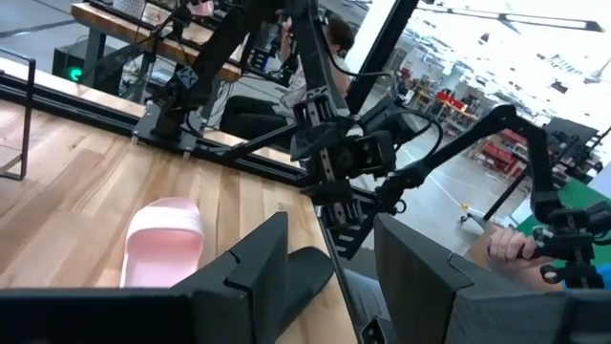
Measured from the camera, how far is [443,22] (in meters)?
4.668

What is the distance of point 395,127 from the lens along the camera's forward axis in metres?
0.494

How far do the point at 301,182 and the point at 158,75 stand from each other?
2636mm

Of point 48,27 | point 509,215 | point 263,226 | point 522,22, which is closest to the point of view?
point 263,226

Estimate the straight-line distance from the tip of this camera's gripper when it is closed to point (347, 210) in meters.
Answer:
0.325

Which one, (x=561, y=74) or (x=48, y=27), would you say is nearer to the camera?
(x=48, y=27)

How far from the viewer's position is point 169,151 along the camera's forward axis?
26.75 inches

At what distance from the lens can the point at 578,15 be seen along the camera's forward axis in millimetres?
3963

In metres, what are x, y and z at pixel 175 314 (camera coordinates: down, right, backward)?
(0.016, -0.015, -0.035)

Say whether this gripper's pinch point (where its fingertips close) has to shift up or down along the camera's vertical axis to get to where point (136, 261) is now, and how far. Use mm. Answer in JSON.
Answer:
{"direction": "down", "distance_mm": 98}

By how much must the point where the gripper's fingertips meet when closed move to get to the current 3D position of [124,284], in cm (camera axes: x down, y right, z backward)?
(11.6, -23.6, -26.9)

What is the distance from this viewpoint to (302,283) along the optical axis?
0.430 meters

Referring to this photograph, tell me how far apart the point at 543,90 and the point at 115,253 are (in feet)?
17.979

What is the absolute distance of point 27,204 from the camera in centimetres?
41.5

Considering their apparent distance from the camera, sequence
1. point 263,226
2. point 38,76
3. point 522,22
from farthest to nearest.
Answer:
point 522,22
point 38,76
point 263,226

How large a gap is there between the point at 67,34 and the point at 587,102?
6421mm

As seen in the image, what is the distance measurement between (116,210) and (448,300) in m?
0.525

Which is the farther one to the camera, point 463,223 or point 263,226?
point 463,223

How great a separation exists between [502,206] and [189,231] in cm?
444.1

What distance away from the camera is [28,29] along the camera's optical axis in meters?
2.973

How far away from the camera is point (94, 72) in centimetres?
163.8

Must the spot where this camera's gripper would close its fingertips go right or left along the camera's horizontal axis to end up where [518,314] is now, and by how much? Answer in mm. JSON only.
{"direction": "right", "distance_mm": 20}

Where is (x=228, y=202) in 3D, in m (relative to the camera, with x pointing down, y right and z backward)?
(0.055, -0.158, -0.621)

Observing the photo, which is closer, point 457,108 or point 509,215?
point 509,215

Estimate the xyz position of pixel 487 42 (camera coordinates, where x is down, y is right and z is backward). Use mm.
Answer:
(-1936, 2635, -4486)

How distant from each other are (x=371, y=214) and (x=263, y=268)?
84.6 centimetres

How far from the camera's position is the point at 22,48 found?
2.607 m
